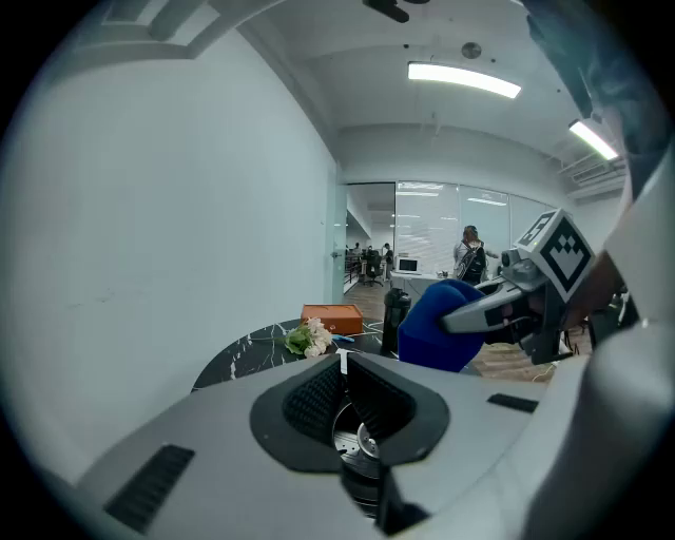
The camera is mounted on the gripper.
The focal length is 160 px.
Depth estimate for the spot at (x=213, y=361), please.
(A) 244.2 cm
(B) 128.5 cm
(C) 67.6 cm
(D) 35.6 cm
D
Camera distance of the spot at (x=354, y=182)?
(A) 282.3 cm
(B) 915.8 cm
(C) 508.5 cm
A
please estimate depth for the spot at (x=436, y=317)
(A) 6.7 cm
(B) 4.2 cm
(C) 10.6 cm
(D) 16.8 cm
D
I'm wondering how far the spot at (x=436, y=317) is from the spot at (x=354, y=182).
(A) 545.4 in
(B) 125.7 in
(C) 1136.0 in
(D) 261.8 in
B
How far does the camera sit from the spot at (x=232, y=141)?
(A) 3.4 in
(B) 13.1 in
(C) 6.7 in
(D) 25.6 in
D
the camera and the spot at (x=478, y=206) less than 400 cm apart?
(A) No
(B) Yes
B
